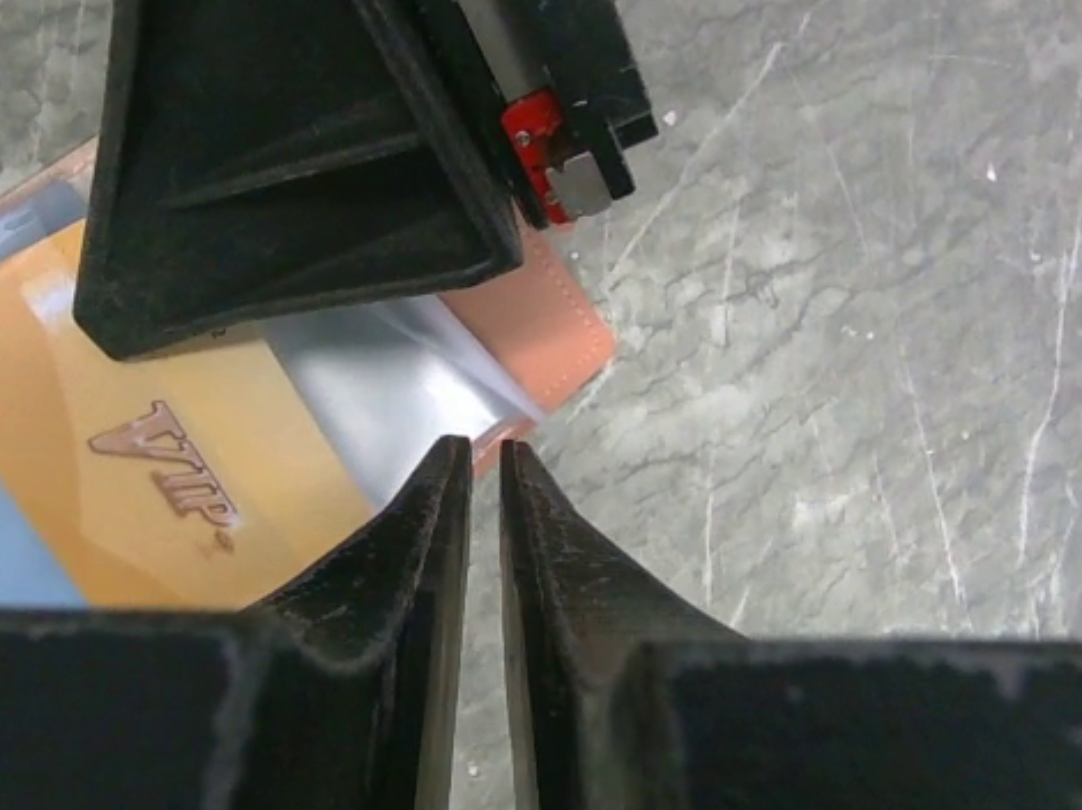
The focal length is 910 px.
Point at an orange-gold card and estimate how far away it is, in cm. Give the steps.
Position in the image: (180, 479)
Edge pixels: (19, 505), (249, 332)
Apparent size = sqrt((249 - 19)^2 + (505 - 332)^2) = 288 px
True size: about 5.1 cm
Distance = focal length * true size / apparent size = 910 * 5.1 / 288 = 16.1 cm
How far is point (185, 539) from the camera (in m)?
0.173
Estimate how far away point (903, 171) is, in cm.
28.1
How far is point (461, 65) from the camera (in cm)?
11.4
